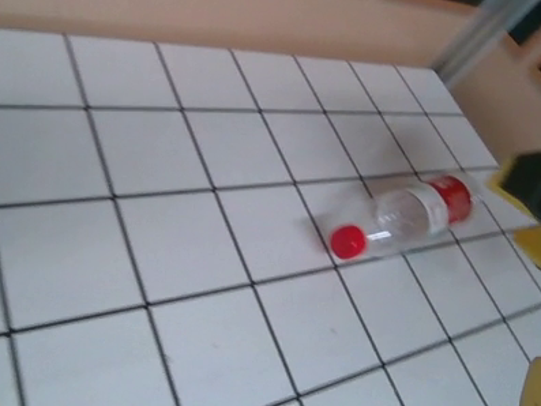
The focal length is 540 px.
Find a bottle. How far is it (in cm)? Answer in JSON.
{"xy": [402, 217], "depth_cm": 55.4}
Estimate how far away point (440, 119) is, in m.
0.801
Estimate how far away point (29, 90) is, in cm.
48.5
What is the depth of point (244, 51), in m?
0.672
